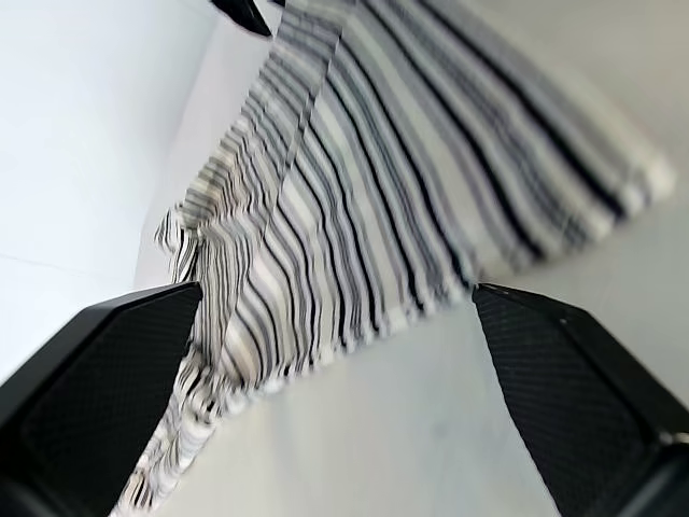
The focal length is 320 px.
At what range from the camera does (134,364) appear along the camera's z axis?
0.223ft

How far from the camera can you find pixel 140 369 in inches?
2.78

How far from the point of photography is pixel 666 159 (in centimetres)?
8.1

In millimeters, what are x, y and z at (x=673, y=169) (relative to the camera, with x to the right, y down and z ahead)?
(80, -26, 80)

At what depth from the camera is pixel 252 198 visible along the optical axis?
0.865 feet

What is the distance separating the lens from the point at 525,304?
2.87 inches

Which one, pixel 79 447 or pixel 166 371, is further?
pixel 166 371

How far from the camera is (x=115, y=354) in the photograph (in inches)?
2.48

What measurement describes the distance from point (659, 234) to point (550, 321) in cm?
4.5

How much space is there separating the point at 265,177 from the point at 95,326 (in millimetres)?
213

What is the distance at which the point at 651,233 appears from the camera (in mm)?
81

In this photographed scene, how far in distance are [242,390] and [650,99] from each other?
9.01 inches

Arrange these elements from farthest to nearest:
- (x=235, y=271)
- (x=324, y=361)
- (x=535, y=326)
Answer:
(x=235, y=271) > (x=324, y=361) > (x=535, y=326)

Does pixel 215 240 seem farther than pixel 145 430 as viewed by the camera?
Yes

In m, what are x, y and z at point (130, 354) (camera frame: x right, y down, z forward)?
(-0.045, 0.016, 0.067)

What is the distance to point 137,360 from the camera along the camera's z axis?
0.069 metres

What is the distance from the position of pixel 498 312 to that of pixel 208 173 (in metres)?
0.352
